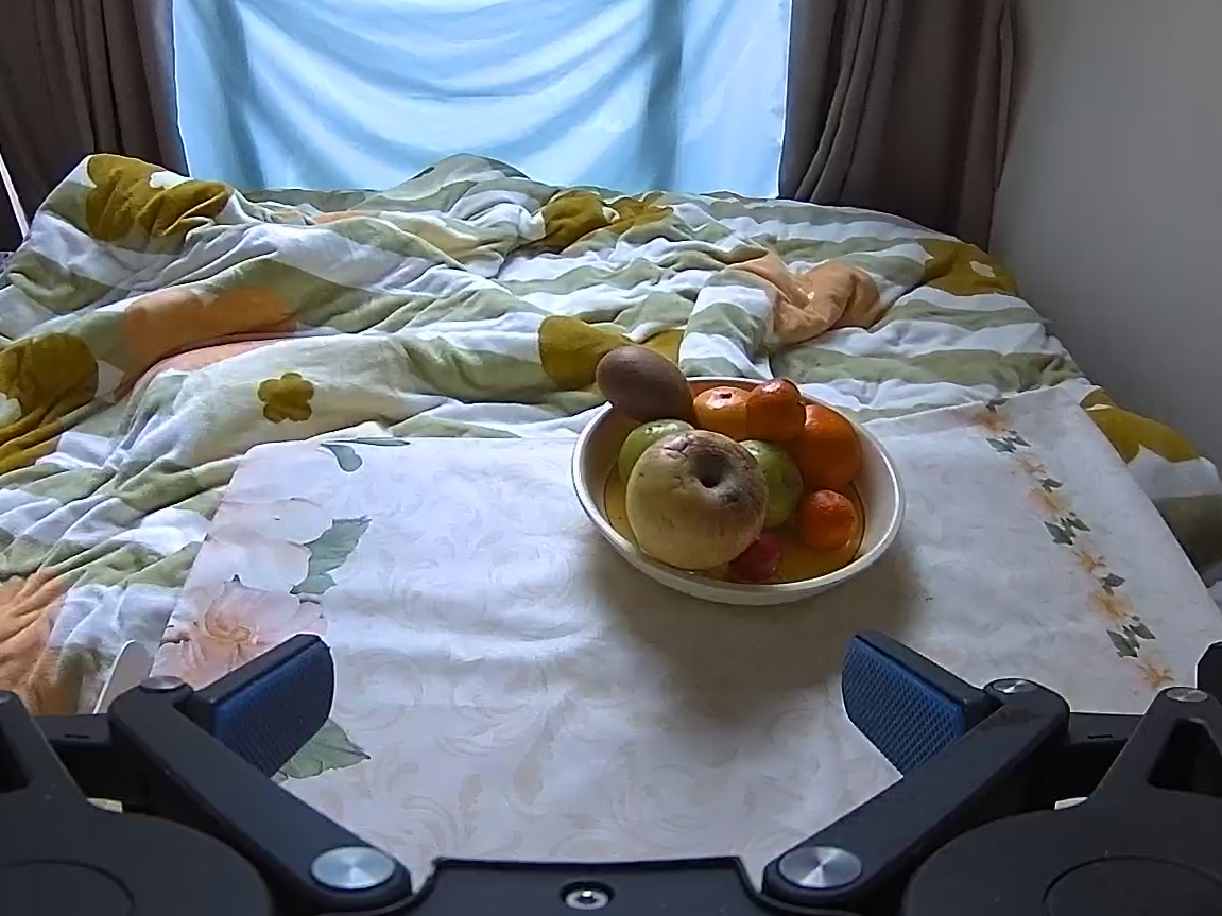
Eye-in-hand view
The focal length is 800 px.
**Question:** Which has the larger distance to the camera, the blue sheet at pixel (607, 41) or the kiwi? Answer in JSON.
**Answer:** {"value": "blue sheet"}

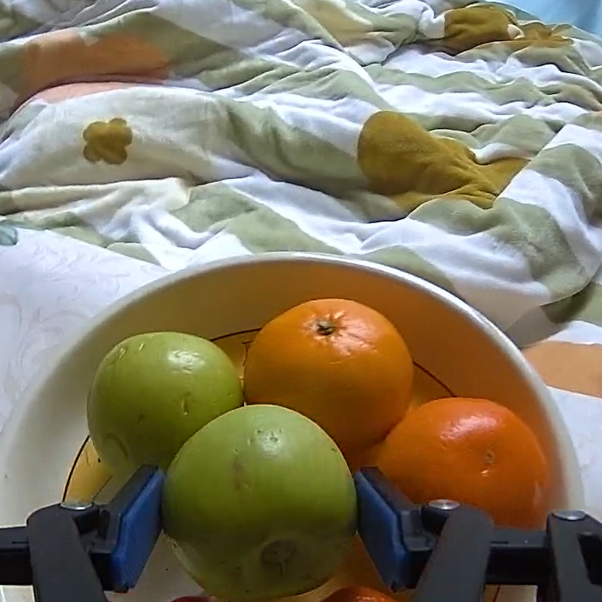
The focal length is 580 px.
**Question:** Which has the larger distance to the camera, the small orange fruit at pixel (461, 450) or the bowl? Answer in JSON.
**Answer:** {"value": "bowl"}

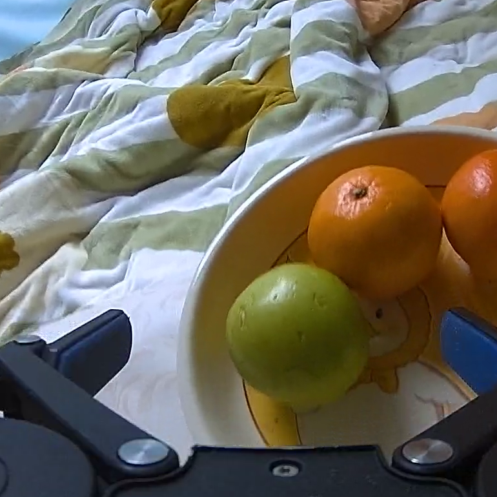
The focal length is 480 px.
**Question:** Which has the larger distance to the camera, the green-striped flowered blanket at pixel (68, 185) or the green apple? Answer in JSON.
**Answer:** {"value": "green-striped flowered blanket"}

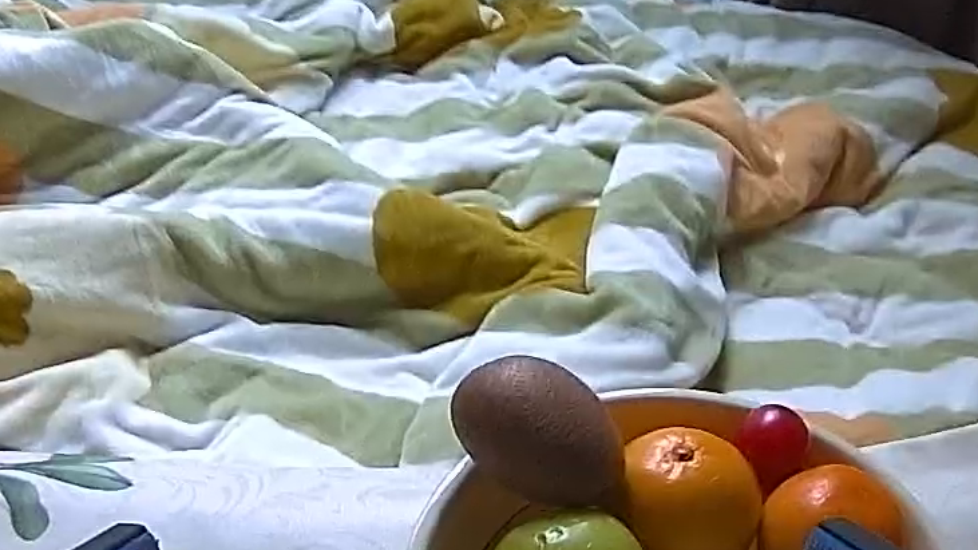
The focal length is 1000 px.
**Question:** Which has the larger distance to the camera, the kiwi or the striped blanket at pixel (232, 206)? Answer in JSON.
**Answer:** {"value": "striped blanket"}

